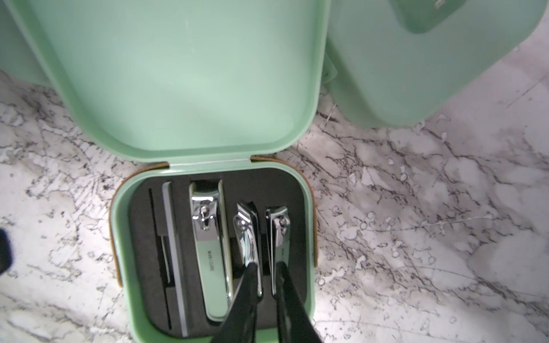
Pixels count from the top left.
**Question:** Would a 1.4 cm advance along the gripper axis leave the fingertips short of the level of the small clipper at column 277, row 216? (yes/no)
**Answer:** yes

**Question:** Robot gripper question: is the black foam insert within 3 cm of the fingertips in a straight line? (yes/no)
**Answer:** no

